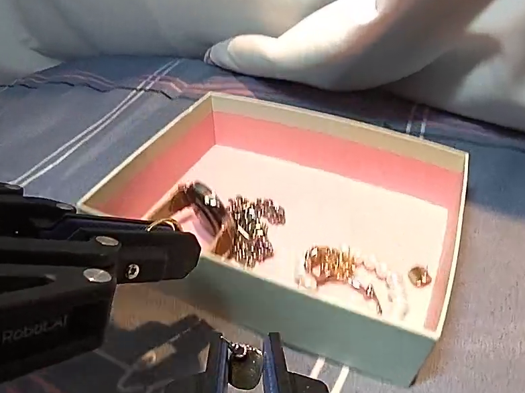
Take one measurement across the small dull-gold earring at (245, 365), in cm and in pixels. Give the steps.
Physical span ≈ 1.4 cm
Edges: (244, 390), (246, 345)
Span in pixels = √((246 - 244)² + (390 - 345)²) = 45 px
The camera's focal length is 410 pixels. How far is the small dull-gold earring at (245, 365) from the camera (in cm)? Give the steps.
Depth = focal length · physical span / span in pixels = 410 · 1.4 / 45 = 12.8 cm
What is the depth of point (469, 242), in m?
0.246
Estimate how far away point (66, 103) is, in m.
0.464
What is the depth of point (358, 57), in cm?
28.8
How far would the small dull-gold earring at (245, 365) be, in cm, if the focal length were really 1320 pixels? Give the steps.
Depth = focal length · physical span / span in pixels = 1320 · 1.4 / 45 = 41.1 cm
